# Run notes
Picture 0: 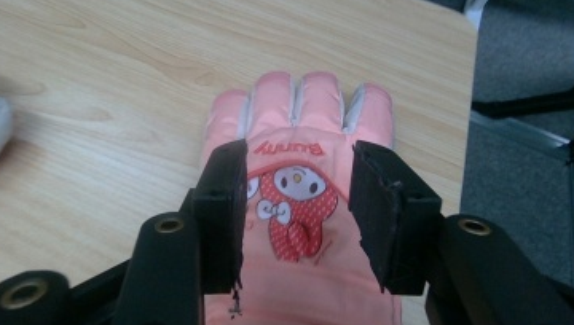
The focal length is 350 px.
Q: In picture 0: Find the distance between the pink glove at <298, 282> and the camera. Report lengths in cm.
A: 14 centimeters.
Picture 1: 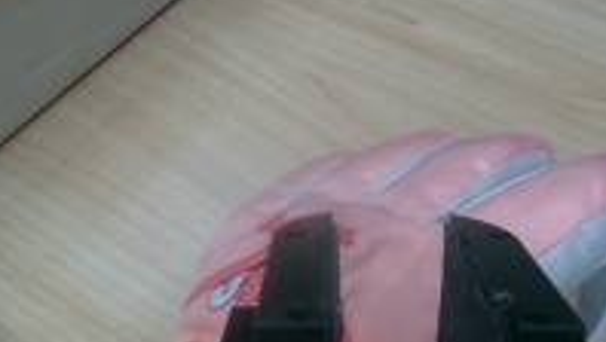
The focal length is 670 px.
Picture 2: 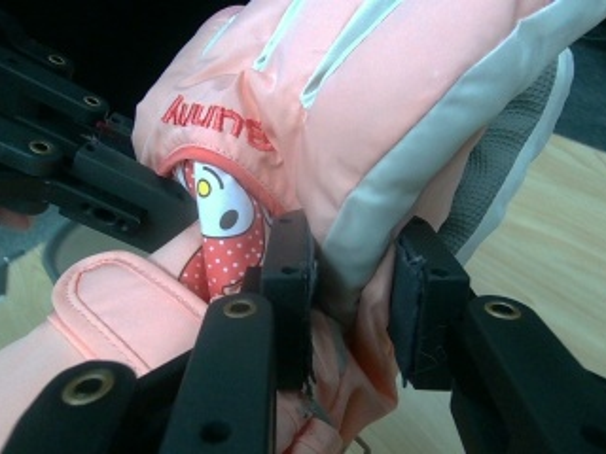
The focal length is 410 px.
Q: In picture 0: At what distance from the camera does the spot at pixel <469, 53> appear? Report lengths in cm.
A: 31 centimeters.
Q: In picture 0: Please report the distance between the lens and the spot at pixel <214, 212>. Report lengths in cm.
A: 7 centimeters.
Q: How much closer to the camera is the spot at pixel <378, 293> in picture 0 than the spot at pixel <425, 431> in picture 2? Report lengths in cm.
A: 14 centimeters.
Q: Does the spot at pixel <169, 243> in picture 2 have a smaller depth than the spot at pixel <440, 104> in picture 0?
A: Yes.
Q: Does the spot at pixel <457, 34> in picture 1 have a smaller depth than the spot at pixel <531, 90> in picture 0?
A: Yes.
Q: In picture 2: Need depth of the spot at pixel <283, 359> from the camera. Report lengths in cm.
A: 8 centimeters.
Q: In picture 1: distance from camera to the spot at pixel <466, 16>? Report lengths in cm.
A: 33 centimeters.
